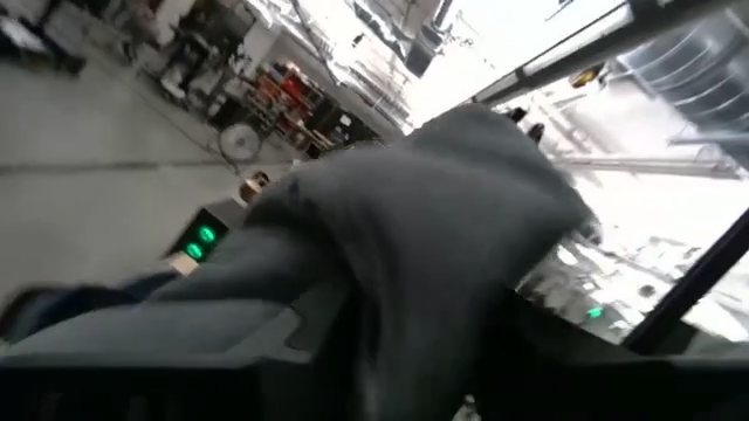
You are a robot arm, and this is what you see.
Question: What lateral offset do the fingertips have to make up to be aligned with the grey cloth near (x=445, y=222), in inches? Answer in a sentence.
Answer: Measured left/right from the fingertips, the grey cloth near (x=445, y=222) sits 0.2 inches right.

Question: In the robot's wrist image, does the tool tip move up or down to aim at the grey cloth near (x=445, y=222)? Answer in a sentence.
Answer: To point straight at the grey cloth near (x=445, y=222), the robot's hand shifts in its camera picture up.

